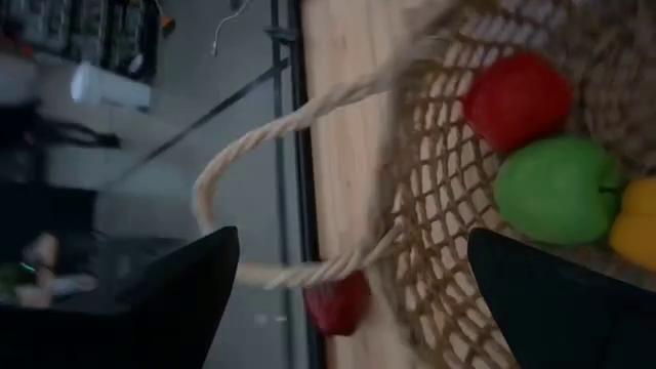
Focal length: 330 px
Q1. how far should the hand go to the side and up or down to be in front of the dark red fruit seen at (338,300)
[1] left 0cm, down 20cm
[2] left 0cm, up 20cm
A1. [1]

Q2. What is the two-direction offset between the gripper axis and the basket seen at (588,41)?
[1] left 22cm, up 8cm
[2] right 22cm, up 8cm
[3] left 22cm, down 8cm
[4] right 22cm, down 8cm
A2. [2]

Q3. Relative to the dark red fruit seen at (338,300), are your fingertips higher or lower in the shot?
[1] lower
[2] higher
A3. [2]

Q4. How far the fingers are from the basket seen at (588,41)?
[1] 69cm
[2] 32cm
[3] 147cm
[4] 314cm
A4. [2]

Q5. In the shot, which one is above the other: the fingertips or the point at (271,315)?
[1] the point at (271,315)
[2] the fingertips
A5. [2]

